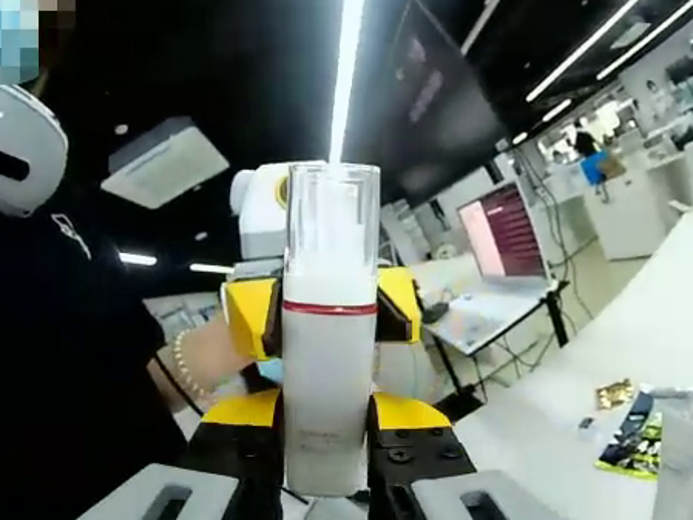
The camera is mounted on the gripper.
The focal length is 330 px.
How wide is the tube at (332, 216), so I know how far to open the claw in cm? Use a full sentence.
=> The physical width of the tube at (332, 216) comes out to 2.8 cm.
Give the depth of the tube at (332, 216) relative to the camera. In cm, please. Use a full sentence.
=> Along the camera's viewing axis, the tube at (332, 216) is 9.5 cm out.
